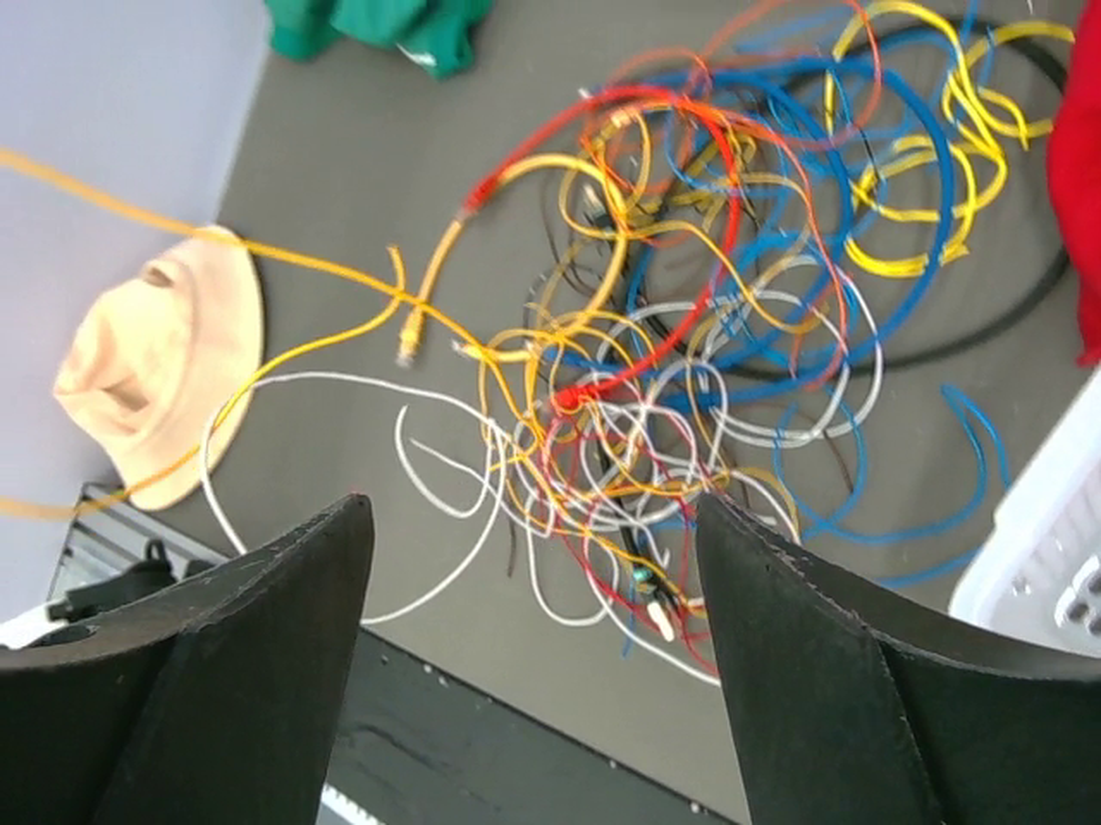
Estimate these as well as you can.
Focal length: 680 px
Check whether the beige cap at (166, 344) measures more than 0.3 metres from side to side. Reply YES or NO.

NO

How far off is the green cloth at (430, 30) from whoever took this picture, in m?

0.546 metres

